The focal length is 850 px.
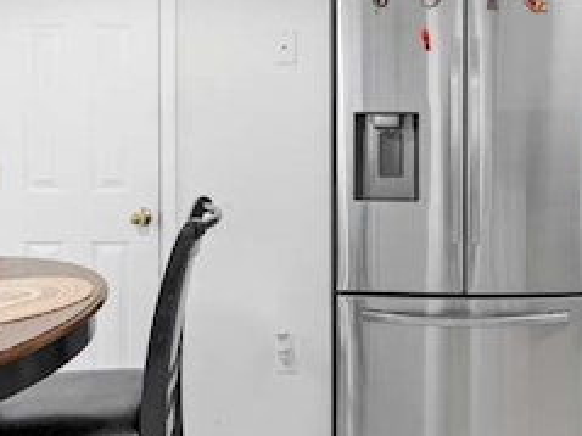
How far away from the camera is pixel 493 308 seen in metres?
3.00

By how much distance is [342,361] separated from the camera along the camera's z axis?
10.4 ft

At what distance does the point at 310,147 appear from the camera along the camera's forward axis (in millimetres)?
3152

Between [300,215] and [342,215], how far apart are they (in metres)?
0.16

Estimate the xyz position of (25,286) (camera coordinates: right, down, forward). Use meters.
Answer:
(-0.60, 0.15, 2.18)

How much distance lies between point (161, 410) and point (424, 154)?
1385 mm

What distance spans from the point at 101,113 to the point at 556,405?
1970 mm

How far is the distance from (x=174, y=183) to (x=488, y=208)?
45.5 inches

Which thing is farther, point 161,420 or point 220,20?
point 220,20

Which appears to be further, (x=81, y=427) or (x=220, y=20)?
(x=220, y=20)

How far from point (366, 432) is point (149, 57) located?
1.57 m

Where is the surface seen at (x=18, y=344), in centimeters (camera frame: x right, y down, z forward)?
(-48, 22, 169)

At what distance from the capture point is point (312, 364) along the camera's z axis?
3215 mm

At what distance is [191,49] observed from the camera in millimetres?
3210

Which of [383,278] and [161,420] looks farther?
[383,278]

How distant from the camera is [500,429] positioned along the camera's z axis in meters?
3.03

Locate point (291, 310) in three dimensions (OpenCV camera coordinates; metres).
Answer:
(0.02, 0.33, 3.22)

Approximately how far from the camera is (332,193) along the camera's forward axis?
315 cm

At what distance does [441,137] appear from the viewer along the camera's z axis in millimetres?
2980

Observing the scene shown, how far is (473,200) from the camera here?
298cm

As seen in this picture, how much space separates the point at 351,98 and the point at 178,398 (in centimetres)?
122
